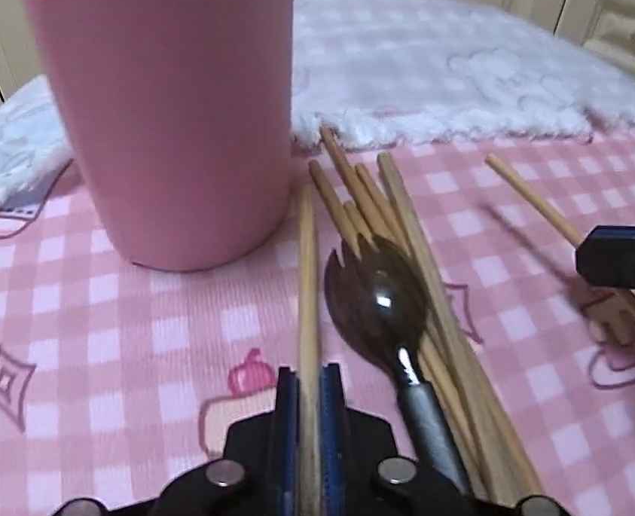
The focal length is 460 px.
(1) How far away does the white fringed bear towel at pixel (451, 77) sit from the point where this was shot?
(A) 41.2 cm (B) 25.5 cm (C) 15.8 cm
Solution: B
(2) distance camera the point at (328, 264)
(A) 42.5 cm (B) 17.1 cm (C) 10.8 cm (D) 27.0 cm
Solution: B
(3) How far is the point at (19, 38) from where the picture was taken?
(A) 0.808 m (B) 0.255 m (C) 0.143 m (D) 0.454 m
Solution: A
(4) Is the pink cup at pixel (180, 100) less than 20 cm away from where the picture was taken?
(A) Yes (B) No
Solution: A
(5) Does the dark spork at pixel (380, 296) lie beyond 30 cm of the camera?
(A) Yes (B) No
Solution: B
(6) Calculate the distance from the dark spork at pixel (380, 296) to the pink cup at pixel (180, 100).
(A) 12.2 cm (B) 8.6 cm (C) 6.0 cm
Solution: B
